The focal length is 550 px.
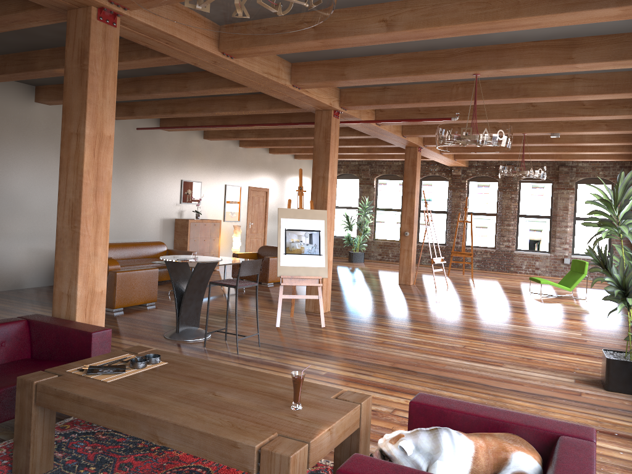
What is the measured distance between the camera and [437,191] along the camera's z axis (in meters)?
17.0

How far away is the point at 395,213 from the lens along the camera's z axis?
17579 mm

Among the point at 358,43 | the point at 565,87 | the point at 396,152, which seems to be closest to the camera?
the point at 358,43

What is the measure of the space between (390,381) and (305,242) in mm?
2808

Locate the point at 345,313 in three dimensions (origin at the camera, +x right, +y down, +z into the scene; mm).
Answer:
(448, 1561, 8360)

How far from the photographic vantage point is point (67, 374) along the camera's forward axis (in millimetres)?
3093

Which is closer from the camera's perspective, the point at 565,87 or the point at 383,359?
the point at 383,359

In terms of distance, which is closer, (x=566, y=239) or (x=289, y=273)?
(x=289, y=273)

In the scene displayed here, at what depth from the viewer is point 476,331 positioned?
7.53m

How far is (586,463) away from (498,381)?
3218 millimetres

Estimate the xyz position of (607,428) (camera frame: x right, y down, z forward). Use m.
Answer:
(2.23, 1.66, 4.20)

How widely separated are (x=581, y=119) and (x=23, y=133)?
8.84m

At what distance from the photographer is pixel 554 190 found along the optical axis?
15300mm

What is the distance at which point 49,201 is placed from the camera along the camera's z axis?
374 inches

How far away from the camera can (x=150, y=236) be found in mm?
11667

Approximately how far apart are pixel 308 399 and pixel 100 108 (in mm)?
2948

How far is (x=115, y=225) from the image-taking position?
10817 millimetres

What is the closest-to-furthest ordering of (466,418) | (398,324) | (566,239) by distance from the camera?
(466,418), (398,324), (566,239)

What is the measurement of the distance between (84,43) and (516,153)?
1071 centimetres

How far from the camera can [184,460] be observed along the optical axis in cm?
326

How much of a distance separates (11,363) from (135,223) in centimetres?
748

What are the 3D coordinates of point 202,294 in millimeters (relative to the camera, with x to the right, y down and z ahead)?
(-1358, 982, 6518)

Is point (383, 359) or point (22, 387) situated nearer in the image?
point (22, 387)
